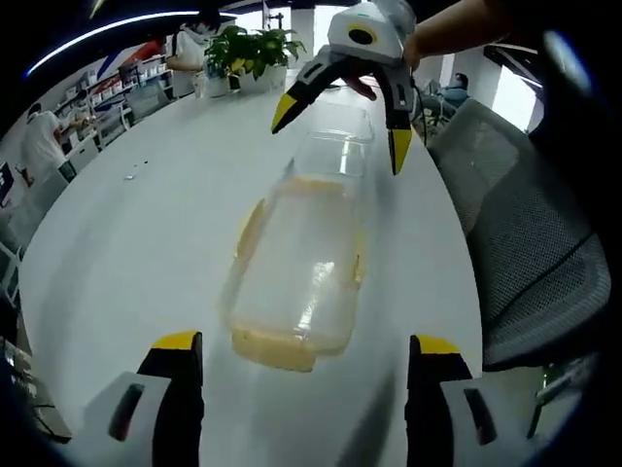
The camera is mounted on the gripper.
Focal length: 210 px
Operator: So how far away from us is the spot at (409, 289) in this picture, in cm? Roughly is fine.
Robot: 17
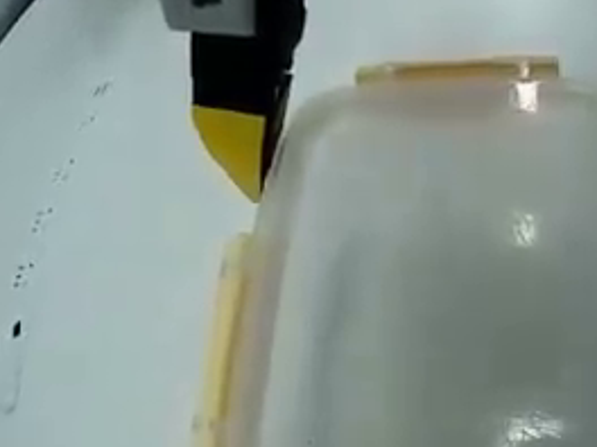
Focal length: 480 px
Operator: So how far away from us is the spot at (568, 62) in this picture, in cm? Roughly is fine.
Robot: 21
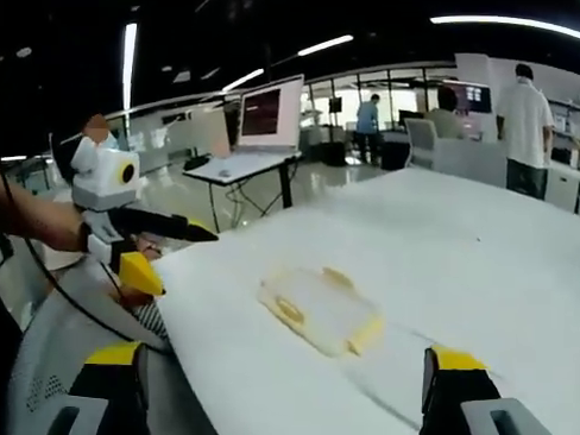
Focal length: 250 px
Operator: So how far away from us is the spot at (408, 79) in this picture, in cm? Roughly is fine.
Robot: 462
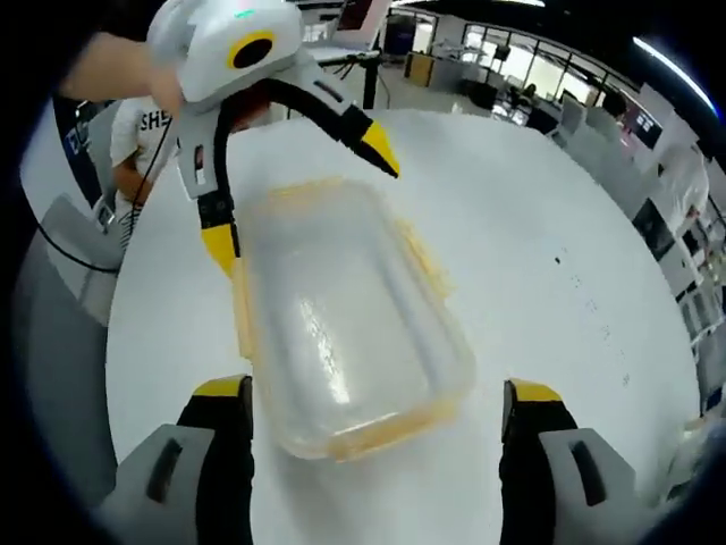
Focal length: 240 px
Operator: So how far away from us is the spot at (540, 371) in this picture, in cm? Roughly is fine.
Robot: 18
